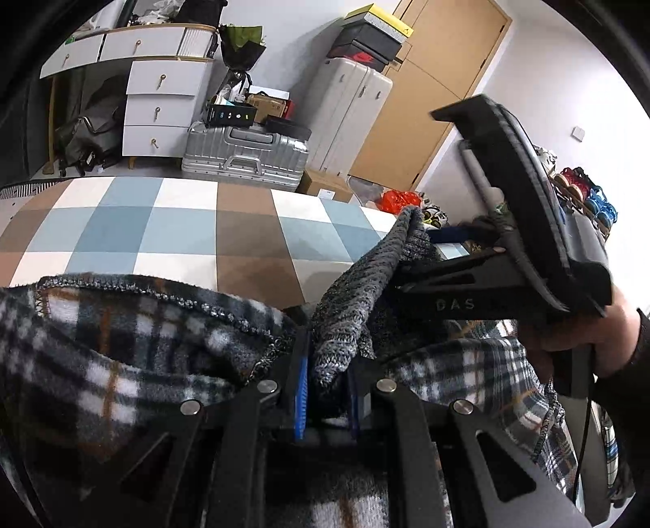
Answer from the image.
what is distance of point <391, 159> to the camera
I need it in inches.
69.9
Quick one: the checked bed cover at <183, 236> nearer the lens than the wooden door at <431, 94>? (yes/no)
Yes
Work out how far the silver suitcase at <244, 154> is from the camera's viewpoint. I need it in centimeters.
77.2
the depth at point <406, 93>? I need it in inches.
52.6
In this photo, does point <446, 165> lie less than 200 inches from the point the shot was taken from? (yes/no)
Yes
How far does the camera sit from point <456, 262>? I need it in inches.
5.0
